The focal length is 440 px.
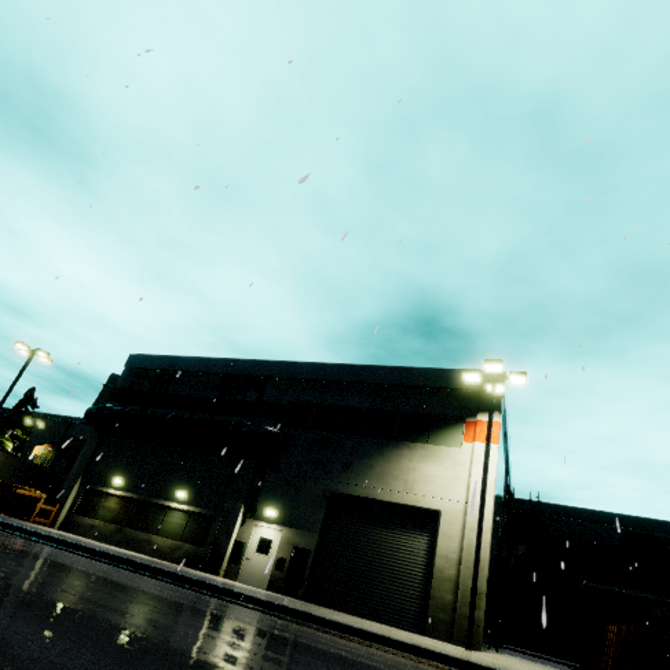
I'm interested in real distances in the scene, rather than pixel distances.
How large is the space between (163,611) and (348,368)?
1598 centimetres

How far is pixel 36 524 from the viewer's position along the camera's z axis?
22.1 m

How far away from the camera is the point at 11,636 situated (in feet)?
12.2

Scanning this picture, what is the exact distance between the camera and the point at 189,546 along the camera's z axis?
20.1 m

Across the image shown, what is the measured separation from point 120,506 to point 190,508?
458 cm

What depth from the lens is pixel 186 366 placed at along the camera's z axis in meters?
26.6

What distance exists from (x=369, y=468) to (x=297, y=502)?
143 inches

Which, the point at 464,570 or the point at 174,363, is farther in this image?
the point at 174,363

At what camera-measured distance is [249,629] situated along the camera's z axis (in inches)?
301

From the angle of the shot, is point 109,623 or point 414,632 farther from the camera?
point 414,632

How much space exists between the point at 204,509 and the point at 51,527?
9.36 meters

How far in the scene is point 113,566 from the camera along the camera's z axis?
1322 centimetres

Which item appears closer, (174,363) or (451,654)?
(451,654)

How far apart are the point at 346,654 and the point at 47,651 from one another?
587 cm

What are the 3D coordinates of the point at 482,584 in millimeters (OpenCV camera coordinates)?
(5367, 9198, 15062)

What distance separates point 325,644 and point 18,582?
17.9ft

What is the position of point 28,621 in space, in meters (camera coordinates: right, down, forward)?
(-3.13, 2.99, 4.36)

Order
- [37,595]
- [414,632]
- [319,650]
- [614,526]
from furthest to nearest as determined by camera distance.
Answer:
[614,526]
[414,632]
[319,650]
[37,595]

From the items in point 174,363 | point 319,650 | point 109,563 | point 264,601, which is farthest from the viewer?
point 174,363

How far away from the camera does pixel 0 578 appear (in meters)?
6.35

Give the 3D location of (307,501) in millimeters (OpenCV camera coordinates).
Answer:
(-1196, 7774, 19365)

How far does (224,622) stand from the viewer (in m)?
7.70

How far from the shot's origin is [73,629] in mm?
4493
